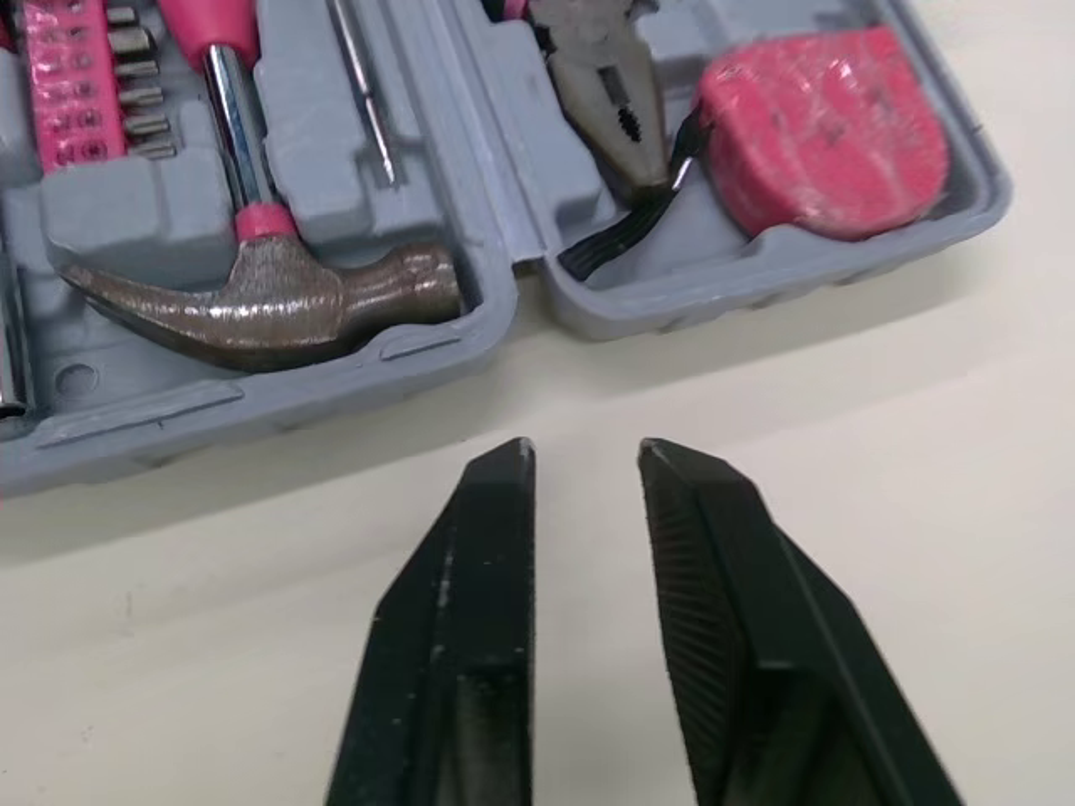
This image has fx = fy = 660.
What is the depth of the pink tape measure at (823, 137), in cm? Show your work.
Physical size ~ 5.6 cm
Edges: (710, 158), (938, 117)
Size in the image = sqrt((938 - 710)**2 + (158 - 117)**2) = 232 px
Depth = focal length * physical size / size in the image = 660 * 5.6 / 232 = 15.9 cm
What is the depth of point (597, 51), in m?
0.155
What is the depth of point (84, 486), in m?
0.129
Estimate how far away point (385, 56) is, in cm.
14.5
